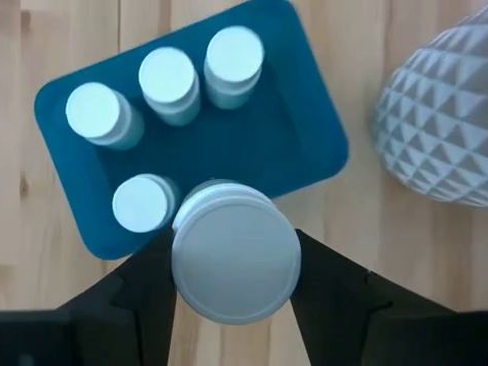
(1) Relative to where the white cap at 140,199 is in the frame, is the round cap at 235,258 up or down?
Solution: down
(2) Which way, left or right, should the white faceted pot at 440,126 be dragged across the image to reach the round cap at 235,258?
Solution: left
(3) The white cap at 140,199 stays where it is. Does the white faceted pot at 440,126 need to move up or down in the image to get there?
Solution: down
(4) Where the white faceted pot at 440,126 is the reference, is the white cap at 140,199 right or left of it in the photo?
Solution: left
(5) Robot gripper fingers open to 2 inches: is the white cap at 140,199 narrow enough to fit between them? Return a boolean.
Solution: true
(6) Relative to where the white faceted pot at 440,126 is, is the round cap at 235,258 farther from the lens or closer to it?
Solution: closer
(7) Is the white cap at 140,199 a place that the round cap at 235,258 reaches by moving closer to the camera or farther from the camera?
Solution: farther
